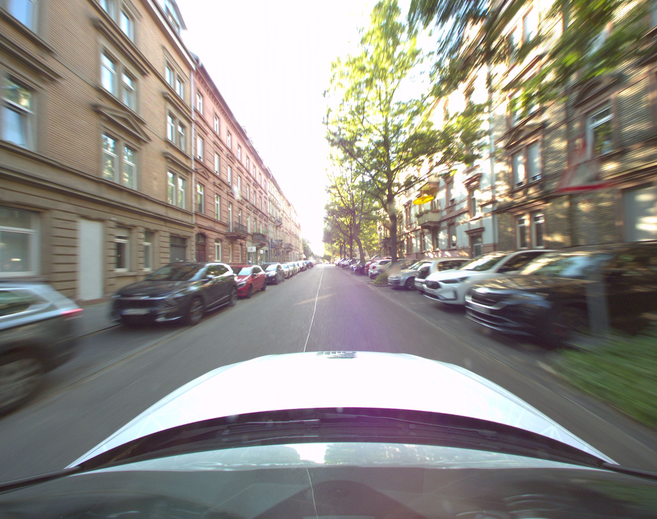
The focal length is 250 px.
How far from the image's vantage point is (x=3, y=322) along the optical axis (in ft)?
8.87

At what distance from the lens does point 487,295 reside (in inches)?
172

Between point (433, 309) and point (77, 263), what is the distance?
12112 mm

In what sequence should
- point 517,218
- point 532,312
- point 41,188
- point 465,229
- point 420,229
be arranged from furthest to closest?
point 420,229 → point 465,229 → point 517,218 → point 41,188 → point 532,312

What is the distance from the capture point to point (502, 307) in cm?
417

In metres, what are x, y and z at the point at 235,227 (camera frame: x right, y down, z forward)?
(-8.64, -2.67, 21.78)

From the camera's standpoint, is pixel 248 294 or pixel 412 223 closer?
pixel 248 294

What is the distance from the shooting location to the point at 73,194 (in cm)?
846

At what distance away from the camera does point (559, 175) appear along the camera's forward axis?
3379 millimetres

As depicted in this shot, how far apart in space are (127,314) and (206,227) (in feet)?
46.0

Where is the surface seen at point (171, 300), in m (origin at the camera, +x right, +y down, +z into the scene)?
(-3.82, 1.00, 5.82)

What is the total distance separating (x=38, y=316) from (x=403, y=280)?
438 inches

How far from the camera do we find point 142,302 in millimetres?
5696

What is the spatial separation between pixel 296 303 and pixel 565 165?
7.83 meters

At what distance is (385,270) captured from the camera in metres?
16.4

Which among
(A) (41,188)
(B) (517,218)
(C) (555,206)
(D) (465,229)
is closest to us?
(A) (41,188)

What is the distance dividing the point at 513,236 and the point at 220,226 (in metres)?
21.3

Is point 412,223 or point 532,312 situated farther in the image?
point 412,223

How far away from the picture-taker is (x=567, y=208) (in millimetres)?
11084

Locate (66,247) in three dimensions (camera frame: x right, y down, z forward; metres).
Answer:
(-8.99, -0.34, 8.30)

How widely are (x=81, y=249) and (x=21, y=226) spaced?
158 centimetres

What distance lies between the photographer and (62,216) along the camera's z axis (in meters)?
8.19

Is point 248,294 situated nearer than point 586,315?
No
